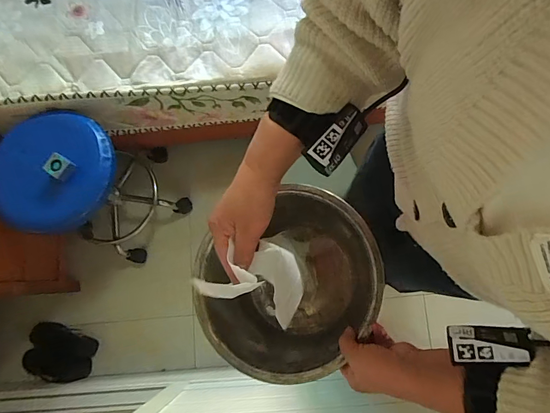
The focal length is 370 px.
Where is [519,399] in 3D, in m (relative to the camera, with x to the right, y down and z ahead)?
(0.206, 0.163, 0.302)

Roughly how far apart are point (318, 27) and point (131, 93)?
0.77m

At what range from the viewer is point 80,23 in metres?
1.04

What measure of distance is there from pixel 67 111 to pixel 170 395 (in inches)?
32.43

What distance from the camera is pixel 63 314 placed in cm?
136.7

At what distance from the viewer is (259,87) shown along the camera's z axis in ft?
3.15

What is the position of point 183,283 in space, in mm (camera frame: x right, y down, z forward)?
(-327, 277, 1380)

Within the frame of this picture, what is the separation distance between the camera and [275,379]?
464 millimetres

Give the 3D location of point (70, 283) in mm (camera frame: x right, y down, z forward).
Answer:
(-701, 264, 1343)

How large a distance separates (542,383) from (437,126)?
23.5cm

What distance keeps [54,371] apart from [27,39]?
1048 millimetres

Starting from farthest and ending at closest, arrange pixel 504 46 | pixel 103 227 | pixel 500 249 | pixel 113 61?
pixel 103 227
pixel 113 61
pixel 500 249
pixel 504 46

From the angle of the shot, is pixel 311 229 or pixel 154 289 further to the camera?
pixel 154 289

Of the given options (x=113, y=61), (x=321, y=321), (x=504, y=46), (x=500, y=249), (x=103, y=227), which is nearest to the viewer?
(x=504, y=46)

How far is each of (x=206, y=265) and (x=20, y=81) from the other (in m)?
0.85

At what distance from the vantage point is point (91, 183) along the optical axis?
0.98 meters

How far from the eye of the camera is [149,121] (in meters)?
1.12

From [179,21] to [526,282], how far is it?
1.05 m

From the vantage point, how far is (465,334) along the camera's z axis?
337 mm

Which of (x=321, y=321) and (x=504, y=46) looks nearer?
(x=504, y=46)

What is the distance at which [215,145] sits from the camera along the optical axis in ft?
4.71

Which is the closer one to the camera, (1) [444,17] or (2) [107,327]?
(1) [444,17]

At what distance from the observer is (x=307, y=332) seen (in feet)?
1.83
